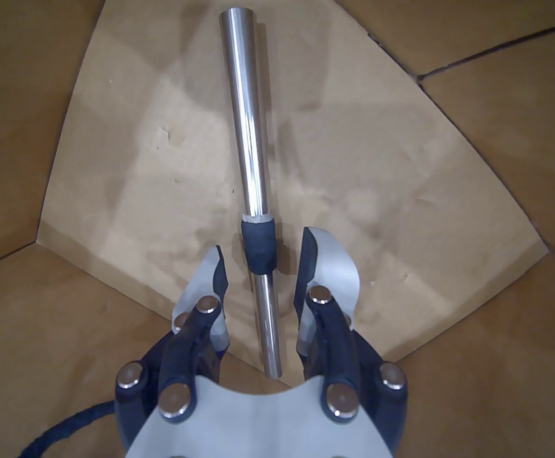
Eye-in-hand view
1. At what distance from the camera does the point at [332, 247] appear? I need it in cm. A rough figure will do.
around 10cm
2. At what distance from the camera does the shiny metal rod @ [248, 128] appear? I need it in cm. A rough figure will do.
around 11cm
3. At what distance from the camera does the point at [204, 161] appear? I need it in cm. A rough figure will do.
around 13cm
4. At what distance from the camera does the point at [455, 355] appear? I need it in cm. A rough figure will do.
around 16cm
